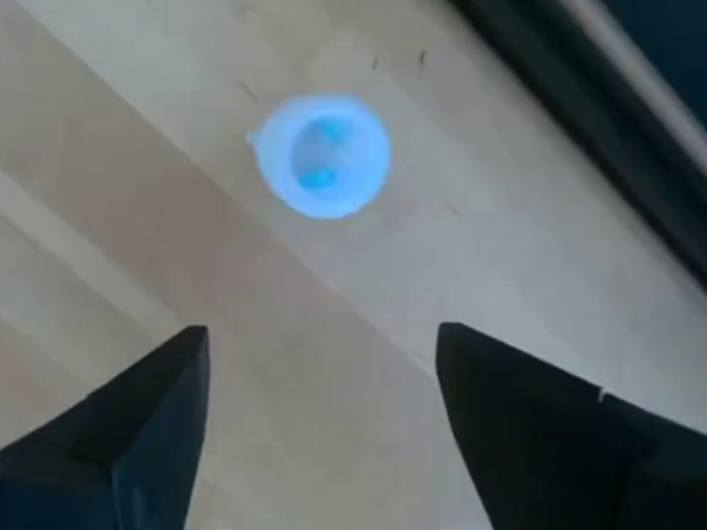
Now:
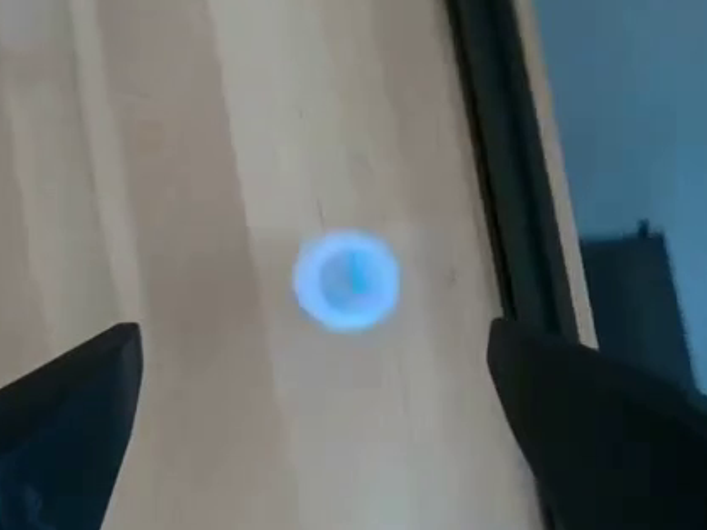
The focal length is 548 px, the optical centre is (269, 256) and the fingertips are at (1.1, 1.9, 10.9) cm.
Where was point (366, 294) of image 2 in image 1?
[350, 172]
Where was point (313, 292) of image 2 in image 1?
[290, 185]
